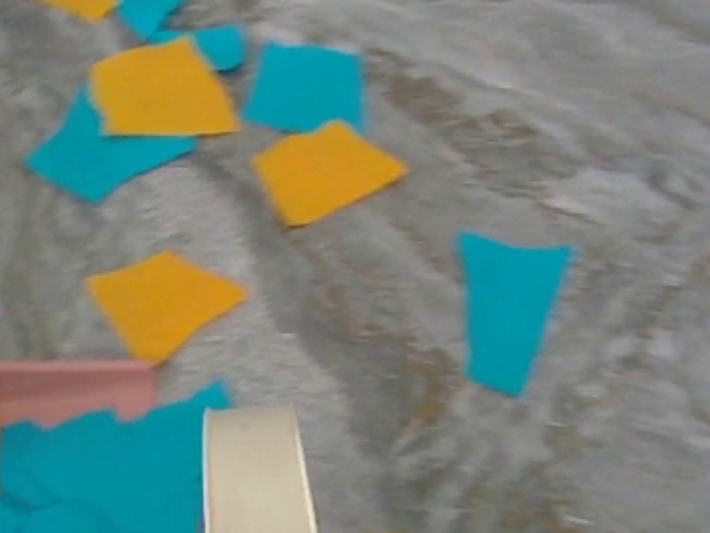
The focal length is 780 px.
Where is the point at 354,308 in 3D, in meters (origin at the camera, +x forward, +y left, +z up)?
(0.315, 0.001, -0.017)

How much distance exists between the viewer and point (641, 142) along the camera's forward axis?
36.8 cm

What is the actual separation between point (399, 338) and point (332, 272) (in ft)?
0.13

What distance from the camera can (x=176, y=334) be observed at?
30.5cm

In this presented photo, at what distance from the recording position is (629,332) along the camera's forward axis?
12.43 inches

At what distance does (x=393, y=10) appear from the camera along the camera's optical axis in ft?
1.34

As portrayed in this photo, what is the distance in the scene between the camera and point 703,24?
0.41 metres

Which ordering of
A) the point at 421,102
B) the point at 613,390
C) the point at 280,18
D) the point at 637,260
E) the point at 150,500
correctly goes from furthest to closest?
1. the point at 280,18
2. the point at 421,102
3. the point at 637,260
4. the point at 613,390
5. the point at 150,500

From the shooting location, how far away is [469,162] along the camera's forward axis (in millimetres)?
357

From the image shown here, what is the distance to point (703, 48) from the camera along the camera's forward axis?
40.1 centimetres

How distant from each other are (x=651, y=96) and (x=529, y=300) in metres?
0.13

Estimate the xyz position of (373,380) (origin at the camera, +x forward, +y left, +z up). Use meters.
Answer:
(0.299, -0.007, -0.043)

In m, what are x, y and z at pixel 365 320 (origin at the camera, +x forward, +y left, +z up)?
(0.313, -0.004, -0.022)

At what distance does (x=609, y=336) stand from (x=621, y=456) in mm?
48

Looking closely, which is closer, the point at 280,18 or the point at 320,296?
the point at 320,296

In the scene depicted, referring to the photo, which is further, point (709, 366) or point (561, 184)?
point (561, 184)

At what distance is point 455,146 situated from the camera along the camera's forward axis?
1.188ft

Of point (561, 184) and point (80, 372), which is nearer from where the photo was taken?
point (80, 372)

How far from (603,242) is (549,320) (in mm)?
46

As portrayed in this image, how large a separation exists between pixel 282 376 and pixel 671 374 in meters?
0.15

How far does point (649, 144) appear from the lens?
367 millimetres

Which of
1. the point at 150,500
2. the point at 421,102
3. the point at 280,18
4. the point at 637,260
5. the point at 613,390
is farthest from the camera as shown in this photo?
the point at 280,18

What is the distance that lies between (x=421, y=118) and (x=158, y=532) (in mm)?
217
